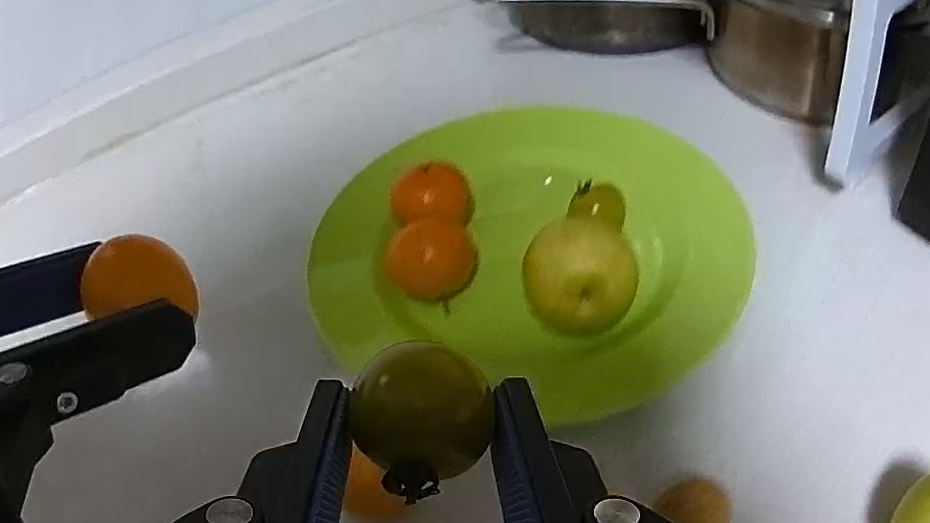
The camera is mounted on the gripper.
To get to the green plate at [525, 162], must the orange at [129, 270] move right or left in the picture?
right

If the gripper fingers can only open to 10 cm, is the green apple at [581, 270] too wide to fit between them?
nope

hey, quick one: if someone slid the green plate at [525, 162] over to the green apple, would it be getting closer to the camera or farther from it?
closer

In the photo, is the green apple right or left of the orange at [129, 270]?
right

The orange at [129, 270] is staying where it is; to get the green plate at [525, 162] there, must it go farther from the camera or closer to it?
closer

To get the orange at [129, 270] to the green plate at [525, 162], which way does it have to go in the frame: down or up?
up

